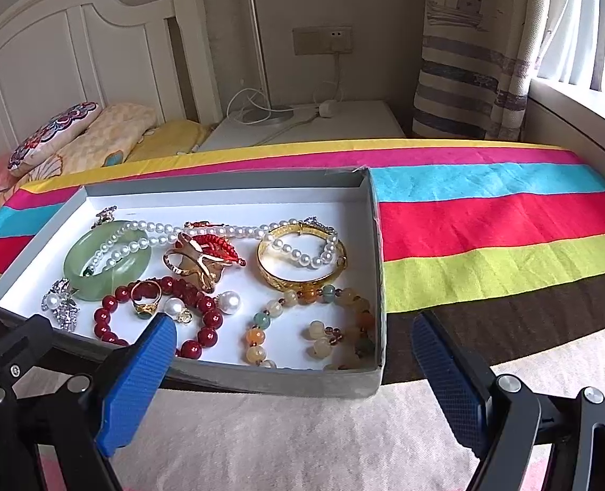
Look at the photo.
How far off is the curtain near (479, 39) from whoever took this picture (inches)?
about 20.2 inches
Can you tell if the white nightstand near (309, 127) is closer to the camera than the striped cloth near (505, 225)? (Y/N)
N
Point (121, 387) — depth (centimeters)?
about 7.0 centimeters
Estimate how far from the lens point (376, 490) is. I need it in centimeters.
about 10.9 centimeters
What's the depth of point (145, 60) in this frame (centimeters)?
about 85.4 centimeters
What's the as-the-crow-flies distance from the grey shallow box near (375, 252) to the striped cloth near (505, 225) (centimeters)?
about 13.1 centimeters
